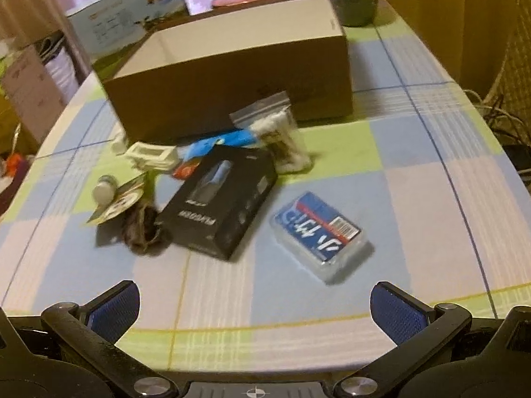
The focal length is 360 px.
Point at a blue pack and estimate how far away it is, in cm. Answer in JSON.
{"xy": [321, 235], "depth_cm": 31.3}
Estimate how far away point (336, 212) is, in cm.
32.5
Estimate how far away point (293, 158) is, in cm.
40.2
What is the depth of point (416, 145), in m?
0.398
